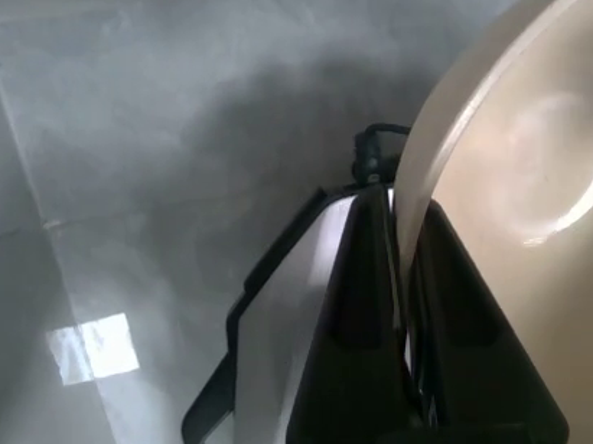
[request] How do the point at (x=162, y=291) and the point at (x=124, y=22) compare, which is closer to the camera? Answer in a sentence.
[reply] Between the point at (x=162, y=291) and the point at (x=124, y=22), the one that comes first in depth is the point at (x=124, y=22).
[request] Which is nearer in depth, the point at (x=45, y=313) or the point at (x=189, y=397)? Answer in a sentence.
[reply] Comparing the point at (x=45, y=313) and the point at (x=189, y=397), the smaller distance from the camera belongs to the point at (x=45, y=313).
[request] I need to know if the point at (x=100, y=388) is closer than 40 centimetres to the camera.
[reply] Nope.
[request] What distance is the point at (x=38, y=193) from the camera at? Answer in a sentence.
[reply] The range from the camera to the point at (x=38, y=193) is 64.3 centimetres.
[request] the depth at the point at (x=247, y=178)? Answer in a sentence.
[reply] The point at (x=247, y=178) appears at a camera distance of 64.2 centimetres.
